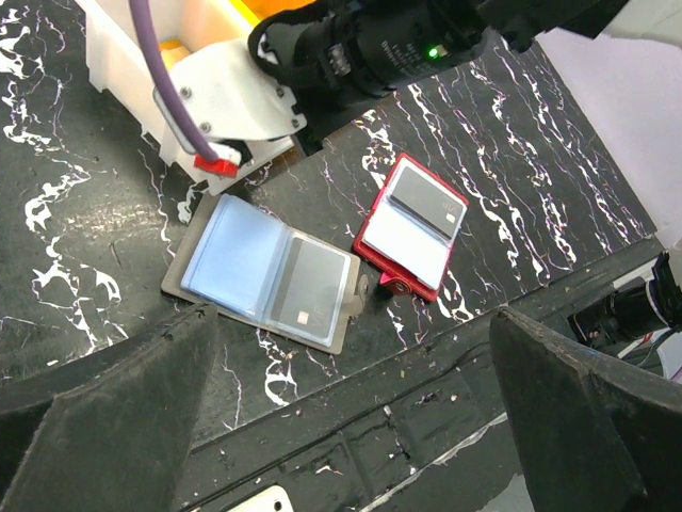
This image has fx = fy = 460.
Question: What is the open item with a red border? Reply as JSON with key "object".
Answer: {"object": "card holder"}

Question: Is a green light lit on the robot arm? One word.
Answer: Yes

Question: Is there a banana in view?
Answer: No, there is no banana in view.

Question: Distance of the surface at column 179, row 234 from the lens? Give it in mm.
Answer: 393 millimeters

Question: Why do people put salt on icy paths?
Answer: Salt lowers the freezing point of water, which helps the ice melt.

Question: What's the z-distance of the open grey wallet located at column 261, row 272 from the camera? Give it in mm.
Answer: 394 millimeters

